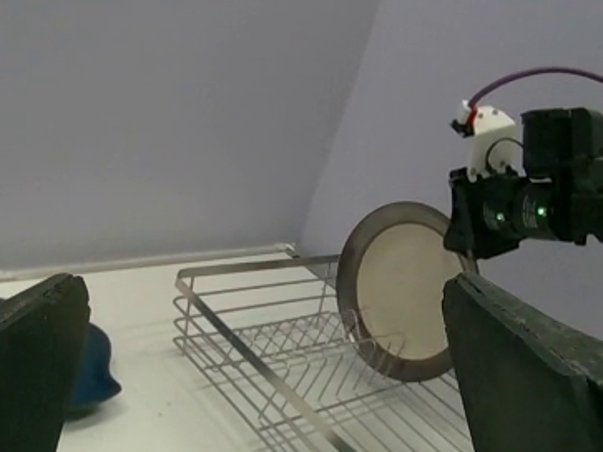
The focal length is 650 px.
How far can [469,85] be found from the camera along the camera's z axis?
3.204ft

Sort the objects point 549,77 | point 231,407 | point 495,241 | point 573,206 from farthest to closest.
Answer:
point 549,77
point 231,407
point 495,241
point 573,206

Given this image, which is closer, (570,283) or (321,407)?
(321,407)

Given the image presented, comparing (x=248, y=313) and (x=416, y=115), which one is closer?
(x=248, y=313)

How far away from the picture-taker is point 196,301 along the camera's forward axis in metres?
0.738

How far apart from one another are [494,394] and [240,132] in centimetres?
92.6

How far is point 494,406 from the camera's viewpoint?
118 mm

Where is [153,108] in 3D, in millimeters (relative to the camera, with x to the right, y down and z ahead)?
(-205, -162, 892)

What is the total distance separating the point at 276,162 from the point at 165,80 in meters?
0.282

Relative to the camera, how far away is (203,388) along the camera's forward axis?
748 mm

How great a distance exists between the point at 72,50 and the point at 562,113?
557 millimetres

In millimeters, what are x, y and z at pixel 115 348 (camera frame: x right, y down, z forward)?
(-219, 143, 763)

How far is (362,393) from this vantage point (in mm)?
840

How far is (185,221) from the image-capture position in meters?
1.033

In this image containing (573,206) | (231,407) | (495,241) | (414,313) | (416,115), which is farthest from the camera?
(416,115)

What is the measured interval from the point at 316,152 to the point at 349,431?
0.548m

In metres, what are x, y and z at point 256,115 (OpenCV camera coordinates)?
(-0.071, -0.175, 1.026)

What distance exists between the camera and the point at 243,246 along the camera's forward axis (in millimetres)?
1155

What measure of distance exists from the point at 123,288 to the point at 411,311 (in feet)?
1.277

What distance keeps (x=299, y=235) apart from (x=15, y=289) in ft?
1.846

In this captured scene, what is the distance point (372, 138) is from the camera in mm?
1114

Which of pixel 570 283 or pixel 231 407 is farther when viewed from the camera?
pixel 570 283

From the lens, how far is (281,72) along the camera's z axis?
1.015m
